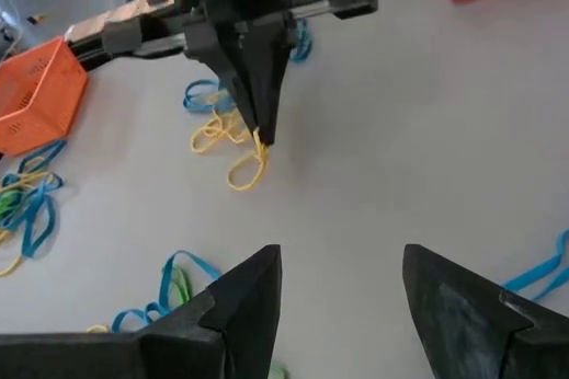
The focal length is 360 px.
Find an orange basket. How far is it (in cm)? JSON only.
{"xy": [22, 113], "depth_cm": 39.6}
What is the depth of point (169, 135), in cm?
37.6
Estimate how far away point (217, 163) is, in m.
0.329
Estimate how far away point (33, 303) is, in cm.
31.3
